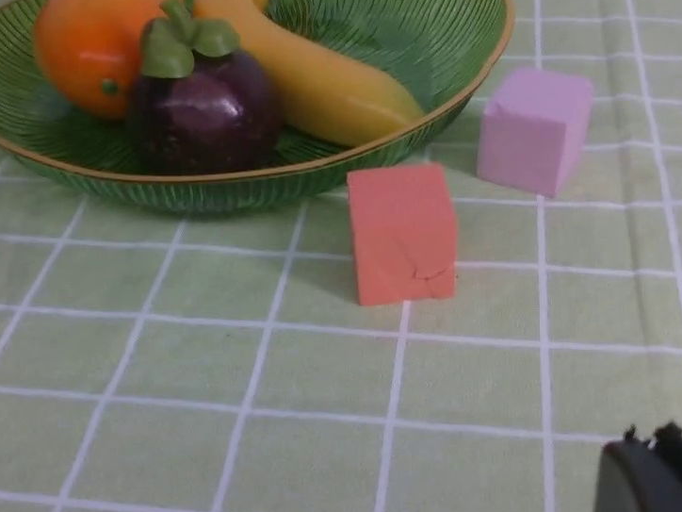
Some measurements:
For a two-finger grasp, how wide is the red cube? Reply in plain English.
I'd estimate 0.036 meters.
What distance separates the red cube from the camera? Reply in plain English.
Depth: 0.292 meters.
